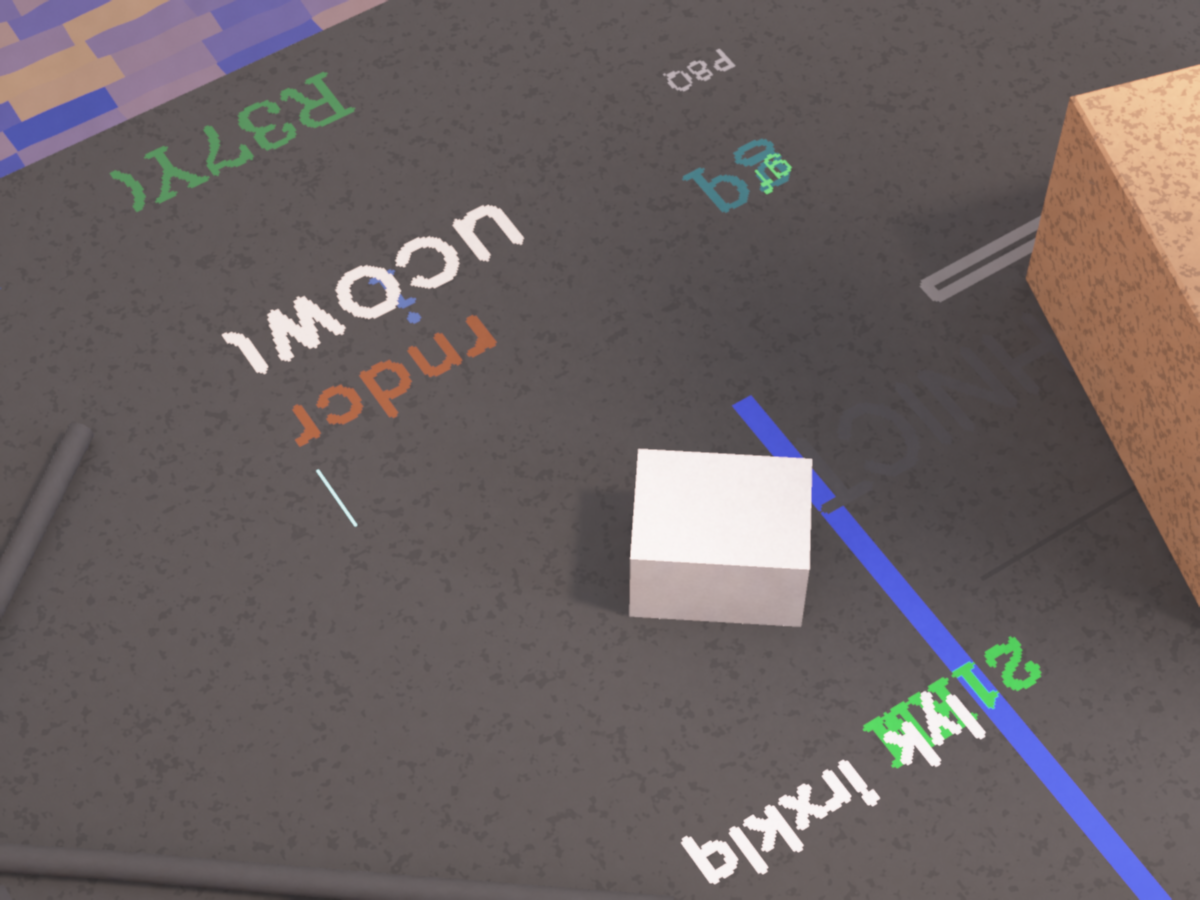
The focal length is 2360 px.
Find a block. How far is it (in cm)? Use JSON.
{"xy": [720, 537], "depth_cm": 51.2}
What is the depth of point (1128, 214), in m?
0.513
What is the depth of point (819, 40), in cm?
62.7
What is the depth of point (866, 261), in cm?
58.6
